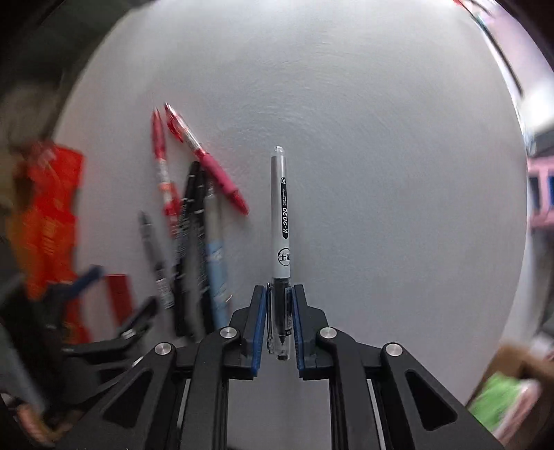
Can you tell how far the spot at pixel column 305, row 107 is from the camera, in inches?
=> The spot at pixel column 305, row 107 sits about 5.5 inches away.
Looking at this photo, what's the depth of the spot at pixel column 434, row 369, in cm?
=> About 12.7 centimeters.
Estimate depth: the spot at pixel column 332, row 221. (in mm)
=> Close to 141 millimeters.
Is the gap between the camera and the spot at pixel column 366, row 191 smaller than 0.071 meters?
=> No.
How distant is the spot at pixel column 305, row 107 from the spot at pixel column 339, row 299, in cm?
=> About 14.5 centimeters apart.
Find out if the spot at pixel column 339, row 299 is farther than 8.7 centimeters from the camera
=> Yes.
